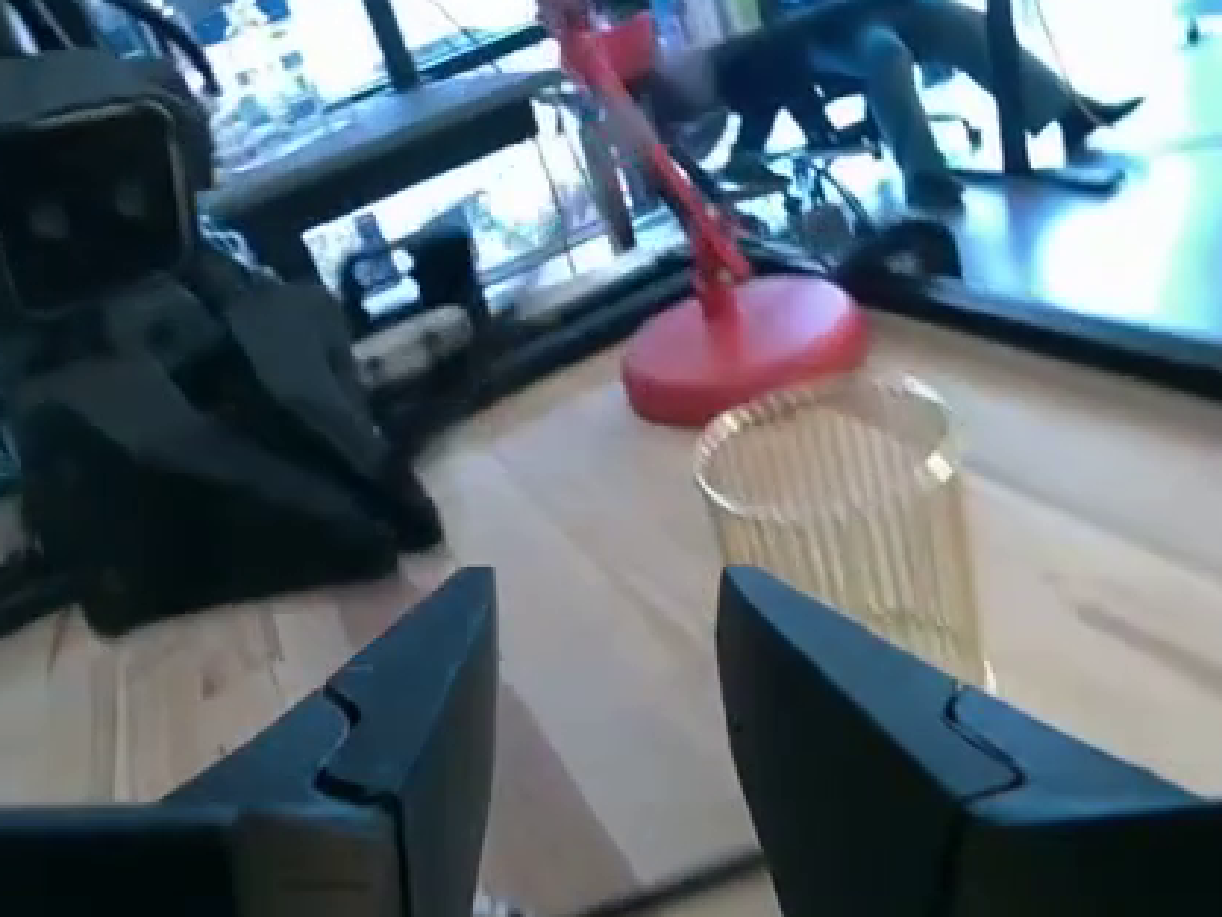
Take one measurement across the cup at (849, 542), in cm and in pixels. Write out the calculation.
Actual span ≈ 7.1 cm
Opposite edges: (724, 561), (965, 525)
Span in the image = √((965 - 724)² + (561 - 525)²) = 244 px
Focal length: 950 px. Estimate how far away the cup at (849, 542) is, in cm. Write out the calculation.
Depth = focal length × actual span / span in the image = 950 × 7.1 / 244 = 27.6 cm
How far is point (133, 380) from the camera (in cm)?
18.5
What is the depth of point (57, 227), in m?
0.200
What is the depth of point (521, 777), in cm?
34.8
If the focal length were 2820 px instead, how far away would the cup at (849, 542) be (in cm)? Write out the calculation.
Depth = focal length × actual span / span in the image = 2820 × 7.1 / 244 = 82.1 cm
